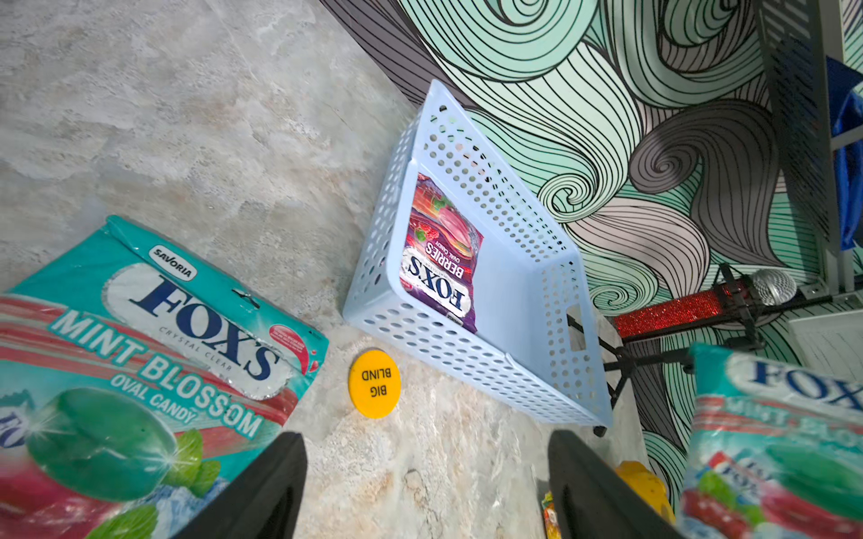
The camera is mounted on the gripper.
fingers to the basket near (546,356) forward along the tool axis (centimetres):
27.5
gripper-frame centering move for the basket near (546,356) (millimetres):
right: 174 / down: 207
